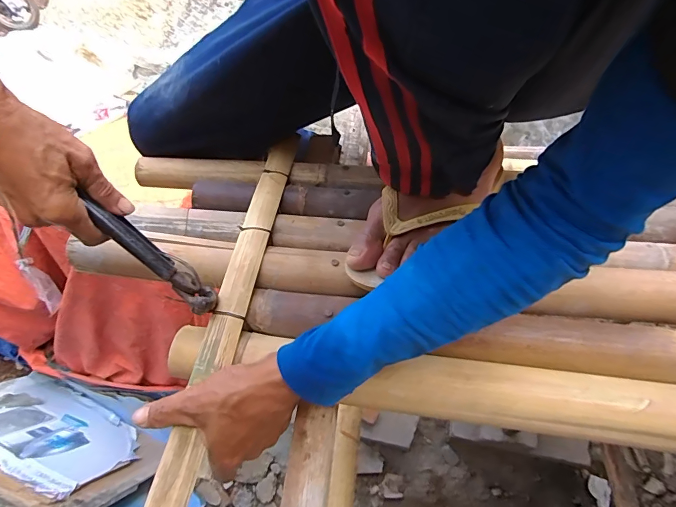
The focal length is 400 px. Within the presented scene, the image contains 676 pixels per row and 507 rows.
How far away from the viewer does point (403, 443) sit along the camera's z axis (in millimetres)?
1830

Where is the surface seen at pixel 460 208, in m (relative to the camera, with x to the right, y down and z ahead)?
(0.125, -0.046, 0.414)

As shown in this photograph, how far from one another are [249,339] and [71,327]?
139.3cm

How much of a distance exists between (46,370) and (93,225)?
78.07 inches

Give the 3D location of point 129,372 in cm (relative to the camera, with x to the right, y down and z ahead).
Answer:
(-88.1, 50.0, 164.5)

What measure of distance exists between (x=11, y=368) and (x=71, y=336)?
116.7 centimetres

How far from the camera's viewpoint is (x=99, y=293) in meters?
1.282

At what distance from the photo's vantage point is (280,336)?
40.4 cm

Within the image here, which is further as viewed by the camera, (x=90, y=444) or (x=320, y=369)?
(x=90, y=444)

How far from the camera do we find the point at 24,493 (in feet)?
4.377

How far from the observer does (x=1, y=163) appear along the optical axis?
287 millimetres

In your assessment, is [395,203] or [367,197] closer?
[395,203]

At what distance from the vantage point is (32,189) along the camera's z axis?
296mm

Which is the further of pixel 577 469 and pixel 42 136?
pixel 577 469

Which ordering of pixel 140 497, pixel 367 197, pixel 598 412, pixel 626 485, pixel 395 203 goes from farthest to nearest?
pixel 140 497, pixel 626 485, pixel 367 197, pixel 395 203, pixel 598 412

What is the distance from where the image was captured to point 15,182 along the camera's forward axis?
0.293 m

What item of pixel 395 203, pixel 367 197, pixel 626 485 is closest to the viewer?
pixel 395 203

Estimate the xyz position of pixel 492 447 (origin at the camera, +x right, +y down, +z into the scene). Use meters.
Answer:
(0.695, 0.879, 1.845)

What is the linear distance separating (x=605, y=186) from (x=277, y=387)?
0.253m

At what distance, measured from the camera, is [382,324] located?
0.940 feet

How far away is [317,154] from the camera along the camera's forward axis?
0.561m

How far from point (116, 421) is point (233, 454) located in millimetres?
1910

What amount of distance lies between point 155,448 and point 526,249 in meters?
1.944
